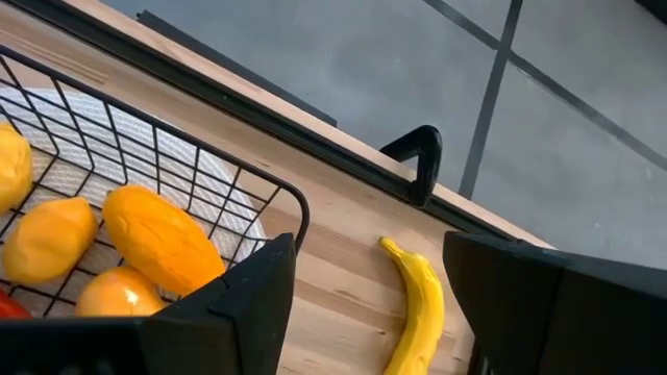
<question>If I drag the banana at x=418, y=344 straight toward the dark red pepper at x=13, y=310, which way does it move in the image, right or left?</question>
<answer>Left</answer>
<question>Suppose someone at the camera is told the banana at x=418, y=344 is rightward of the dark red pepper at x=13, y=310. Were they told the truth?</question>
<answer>Yes</answer>
